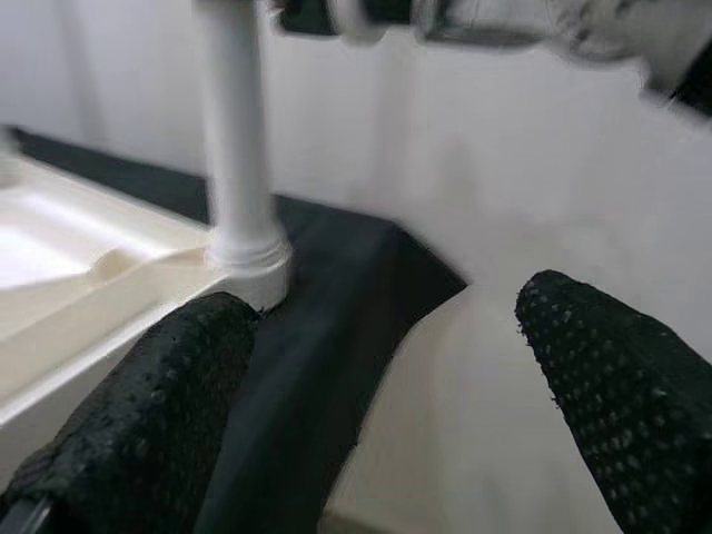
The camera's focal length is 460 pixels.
Estimate the camera's range to pixel (274, 423). Use centimetres.
Answer:
~25.7 cm
whether pixel (348, 333) is farther from the viewer than pixel (613, 315)
Answer:
yes
Which is nearer to us in this shot, pixel (423, 207) or pixel (619, 369)?
Answer:
pixel (619, 369)
Which sits closer to the camera, pixel (234, 119) or pixel (660, 435), in this frame?
Answer:
pixel (660, 435)
In three-dimensional space, how far apart are pixel (274, 423) and pixel (613, 315), in centimetres?
Answer:
~21.7 cm
Work out how far pixel (234, 119) is from pixel (348, 333). Use centimetres.
Answer:
~17.3 cm
